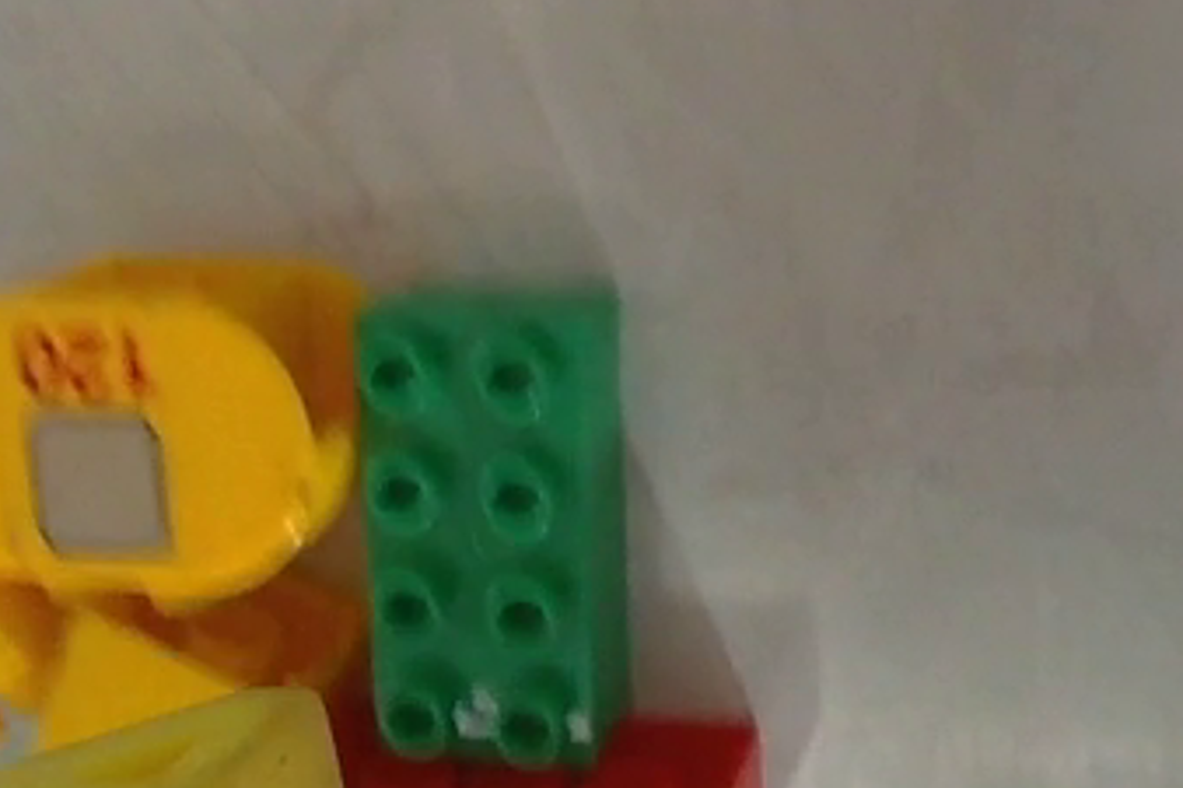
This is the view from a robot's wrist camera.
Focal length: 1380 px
**What width must the gripper clear to close on the green brick at x=488, y=386? Give it in cm.**
about 3.4 cm

**Need to know how long the green brick at x=488, y=386 is before moving on. Give it in cm.**
about 6.2 cm

**Looking at this photo, what's the depth of the green brick at x=488, y=386? Give it in cm.**
about 17.5 cm

